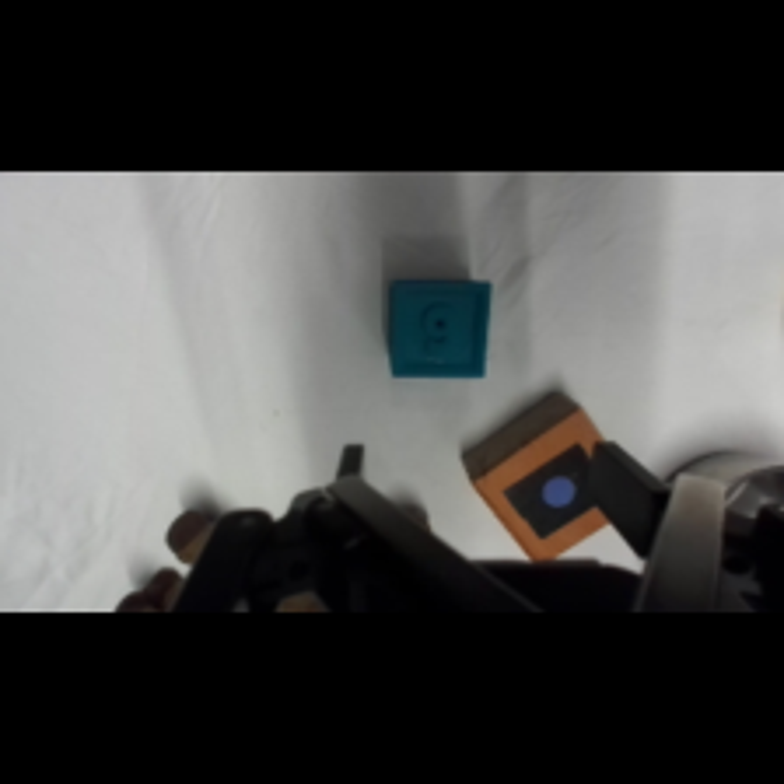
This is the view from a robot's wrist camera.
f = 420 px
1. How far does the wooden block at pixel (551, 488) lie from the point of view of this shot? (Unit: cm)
28.6 cm.
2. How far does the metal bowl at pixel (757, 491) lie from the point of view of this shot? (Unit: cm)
32.2 cm.
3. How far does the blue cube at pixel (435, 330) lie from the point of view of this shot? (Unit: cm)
24.7 cm.
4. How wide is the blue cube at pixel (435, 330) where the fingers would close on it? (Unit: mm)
The blue cube at pixel (435, 330): about 57 mm.
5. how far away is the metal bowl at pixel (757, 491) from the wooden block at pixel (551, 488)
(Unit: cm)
They're about 17.5 cm apart.
